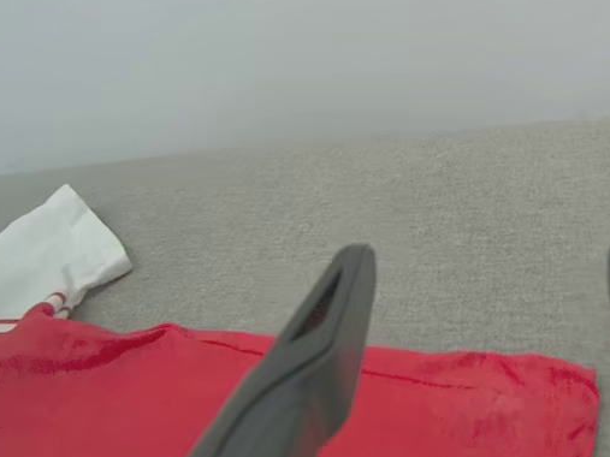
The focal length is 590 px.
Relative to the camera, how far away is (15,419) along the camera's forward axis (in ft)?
1.013

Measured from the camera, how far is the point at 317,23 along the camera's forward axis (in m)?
0.592

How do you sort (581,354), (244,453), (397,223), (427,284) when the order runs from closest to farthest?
(244,453) → (581,354) → (427,284) → (397,223)

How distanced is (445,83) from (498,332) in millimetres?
388

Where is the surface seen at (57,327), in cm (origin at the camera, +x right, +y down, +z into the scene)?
(-11.5, 4.8, 32.8)

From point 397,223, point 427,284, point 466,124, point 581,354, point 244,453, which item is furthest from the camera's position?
point 466,124

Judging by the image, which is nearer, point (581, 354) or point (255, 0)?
point (581, 354)

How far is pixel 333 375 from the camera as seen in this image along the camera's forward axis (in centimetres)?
8.5

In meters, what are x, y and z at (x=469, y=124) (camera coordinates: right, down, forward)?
(0.167, -0.109, 0.591)

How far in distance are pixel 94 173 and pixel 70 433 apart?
29.6 cm

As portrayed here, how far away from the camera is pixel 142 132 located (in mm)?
775

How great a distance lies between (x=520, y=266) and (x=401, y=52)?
1.188 feet

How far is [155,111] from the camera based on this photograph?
0.746 metres

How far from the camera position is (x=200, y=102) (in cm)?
71.1

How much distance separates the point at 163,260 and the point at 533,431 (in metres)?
0.247

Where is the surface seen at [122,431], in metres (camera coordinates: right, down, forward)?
(-0.074, 0.085, 0.276)

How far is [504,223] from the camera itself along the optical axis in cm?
29.8

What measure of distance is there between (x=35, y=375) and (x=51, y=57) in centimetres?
52.5

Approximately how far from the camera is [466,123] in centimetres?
59.1

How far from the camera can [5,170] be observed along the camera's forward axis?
0.923 metres

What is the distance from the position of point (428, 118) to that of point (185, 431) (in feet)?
1.421

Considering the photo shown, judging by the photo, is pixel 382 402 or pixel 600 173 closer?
pixel 382 402

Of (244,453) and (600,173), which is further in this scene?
(600,173)
